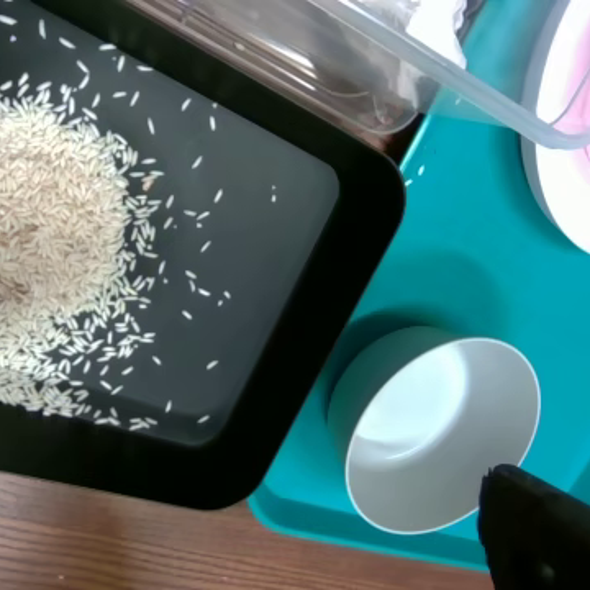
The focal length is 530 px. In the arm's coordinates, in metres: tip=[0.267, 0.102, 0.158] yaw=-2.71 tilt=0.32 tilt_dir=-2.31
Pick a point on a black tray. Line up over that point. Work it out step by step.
Black tray: at (300, 240)
Going straight down, the gripper lands at: (119, 255)
Offset right in the picture ~ 0.092 m
Offset up in the picture ~ 0.002 m
Picture right, in the arm's axes = (cos(yaw), sin(yaw)) = (cos(-2.71), sin(-2.71)) = (-0.908, -0.418)
Picture up, in the arm's axes = (-sin(yaw), cos(yaw)) = (0.418, -0.908)
Move = offset right * picture right + offset up * picture up = 0.092 * (-0.908, -0.418) + 0.002 * (0.418, -0.908) = (-0.083, -0.040) m
Goal = tip + move = (0.267, 0.102) + (-0.083, -0.040) = (0.184, 0.062) m
Distance to move = sqrt((-0.083)**2 + (-0.040)**2) = 0.092 m
Already lined up (within 0.02 m)? 0.092 >= 0.02, so no
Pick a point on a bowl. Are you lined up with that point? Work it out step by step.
Bowl: at (435, 395)
Going straight down, the gripper lands at: (119, 255)
Offset right in the picture ~ 0.187 m
Offset up in the picture ~ -0.101 m
Picture right, in the arm's axes = (cos(yaw), sin(yaw)) = (cos(-2.71), sin(-2.71)) = (-0.908, -0.418)
Picture up, in the arm's axes = (-sin(yaw), cos(yaw)) = (0.418, -0.908)
Move = offset right * picture right + offset up * picture up = 0.187 * (-0.908, -0.418) + (-0.101) * (0.418, -0.908) = (-0.212, 0.014) m
Goal = tip + move = (0.267, 0.102) + (-0.212, 0.014) = (0.055, 0.116) m
Distance to move = sqrt((-0.212)**2 + 0.014**2) = 0.212 m
Lined up (within 0.02 m)? 0.212 >= 0.02, so no
